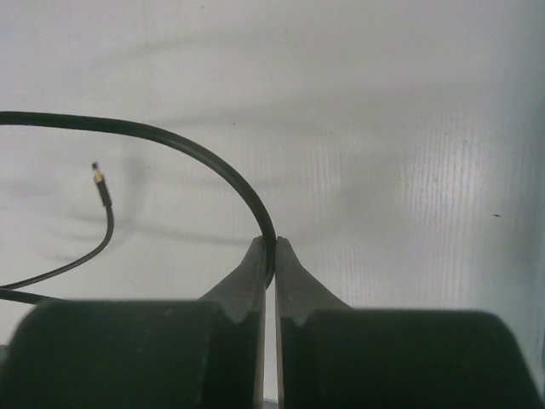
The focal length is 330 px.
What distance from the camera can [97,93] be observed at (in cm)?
33.8

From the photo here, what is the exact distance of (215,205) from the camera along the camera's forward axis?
31.2cm

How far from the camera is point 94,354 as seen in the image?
0.03 meters

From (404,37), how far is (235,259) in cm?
23.3

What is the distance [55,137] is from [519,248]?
0.46m

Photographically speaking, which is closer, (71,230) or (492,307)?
(492,307)

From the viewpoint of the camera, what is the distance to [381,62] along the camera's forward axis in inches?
10.13

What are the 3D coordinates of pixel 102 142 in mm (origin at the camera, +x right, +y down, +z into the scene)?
(-182, -65, 343)

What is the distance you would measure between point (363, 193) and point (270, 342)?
0.650ft

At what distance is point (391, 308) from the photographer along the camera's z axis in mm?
277

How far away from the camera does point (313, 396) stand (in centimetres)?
3.5

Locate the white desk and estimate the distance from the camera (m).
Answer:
[409,128], 0.257 m

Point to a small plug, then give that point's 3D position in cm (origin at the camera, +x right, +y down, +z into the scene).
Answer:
[100,187], at (-18.8, -1.8, 35.1)

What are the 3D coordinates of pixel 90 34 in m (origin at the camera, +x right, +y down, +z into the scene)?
(-0.189, -0.173, 0.333)

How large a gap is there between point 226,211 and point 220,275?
63 mm

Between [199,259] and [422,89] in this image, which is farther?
[199,259]

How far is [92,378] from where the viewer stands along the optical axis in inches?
1.12

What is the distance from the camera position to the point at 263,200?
29.8 cm

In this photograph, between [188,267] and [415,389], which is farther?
[188,267]

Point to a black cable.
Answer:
[196,146]
